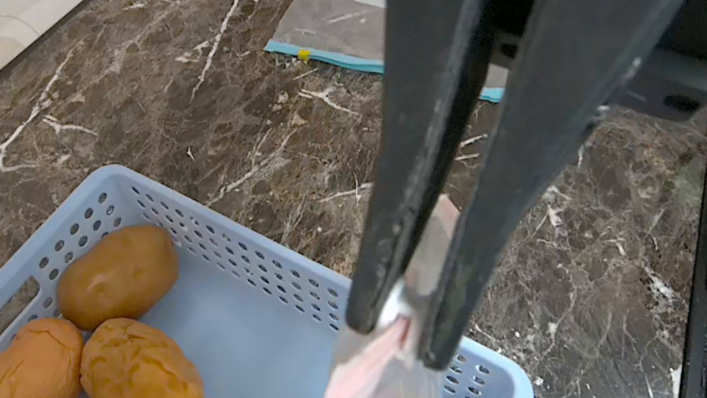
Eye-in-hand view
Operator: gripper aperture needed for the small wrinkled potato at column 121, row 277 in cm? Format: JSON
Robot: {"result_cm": 5.9}
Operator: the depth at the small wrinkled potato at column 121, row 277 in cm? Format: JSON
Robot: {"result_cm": 40.7}
